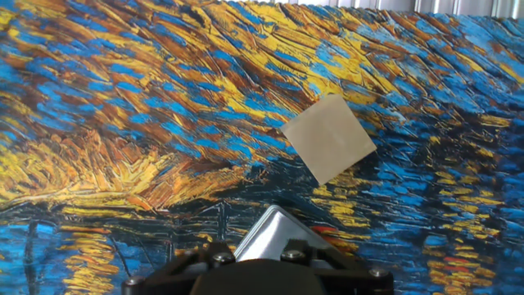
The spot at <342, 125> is 0.055 m above the table.
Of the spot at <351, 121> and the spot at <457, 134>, the spot at <457, 134> is lower.
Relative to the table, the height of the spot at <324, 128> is 0.055 m.
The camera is 0.376 m above the table.
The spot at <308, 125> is 0.055 m above the table.
